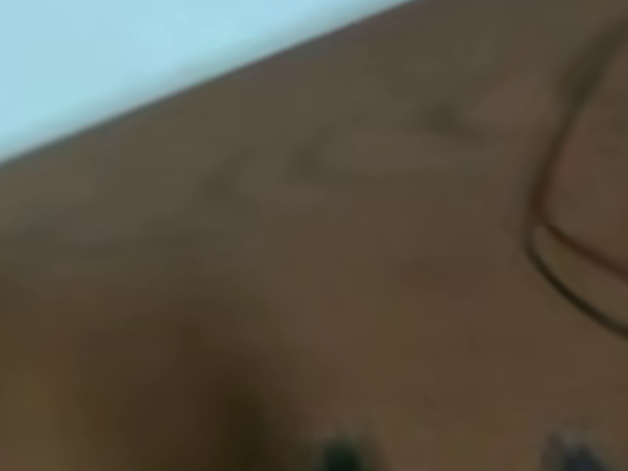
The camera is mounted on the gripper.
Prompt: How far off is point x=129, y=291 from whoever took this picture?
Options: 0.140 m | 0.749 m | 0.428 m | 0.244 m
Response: 0.749 m

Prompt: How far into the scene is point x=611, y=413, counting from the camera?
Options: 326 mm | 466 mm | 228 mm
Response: 466 mm

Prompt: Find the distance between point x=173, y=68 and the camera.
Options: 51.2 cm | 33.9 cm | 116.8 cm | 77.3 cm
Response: 77.3 cm

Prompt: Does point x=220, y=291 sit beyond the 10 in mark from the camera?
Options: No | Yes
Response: Yes

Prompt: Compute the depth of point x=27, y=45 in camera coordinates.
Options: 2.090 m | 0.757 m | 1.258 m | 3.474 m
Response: 0.757 m

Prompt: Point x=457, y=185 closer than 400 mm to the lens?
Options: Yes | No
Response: No

